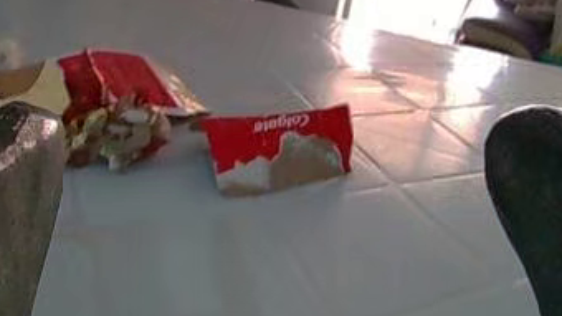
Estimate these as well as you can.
Operator: teleop here, will the packet seen at x=263, y=154 fit between the pads at 70 mm open?
(a) No (b) Yes
Robot: (b) Yes
Operator: Camera-to-packet seen at x=263, y=154 range?
(a) 167 mm (b) 703 mm (c) 270 mm (d) 436 mm
Robot: (d) 436 mm
